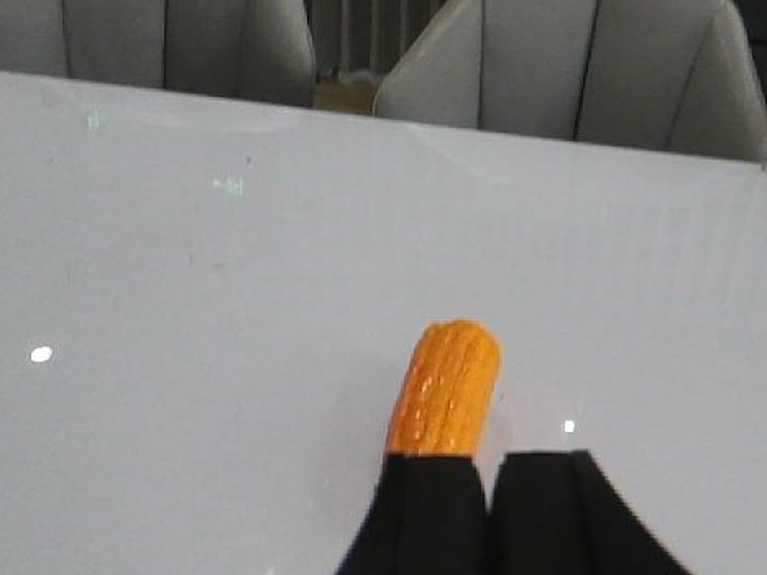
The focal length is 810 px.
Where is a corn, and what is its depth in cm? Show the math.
Pixel: (444, 386)
Opposite edges: (407, 379), (490, 405)
Apparent span = sqrt((490 - 407)^2 + (405 - 379)^2) = 87 px
Actual span: about 4.3 cm
Distance = focal length * actual span / apparent span = 810 * 4.3 / 87 = 40.0 cm
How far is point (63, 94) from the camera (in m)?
0.892
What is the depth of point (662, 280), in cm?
60.2
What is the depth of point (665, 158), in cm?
87.0
